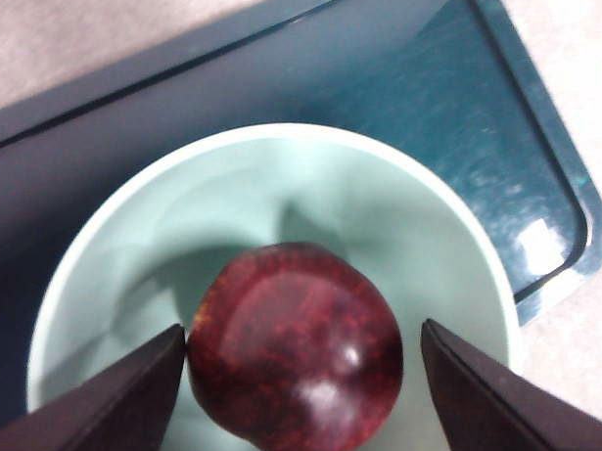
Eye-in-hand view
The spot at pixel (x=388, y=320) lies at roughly 11 cm from the camera.
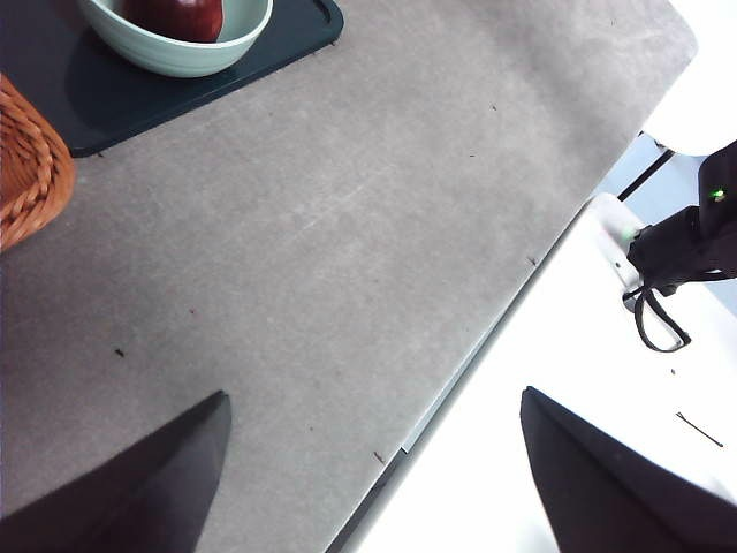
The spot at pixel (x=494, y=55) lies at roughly 54 cm from the camera.
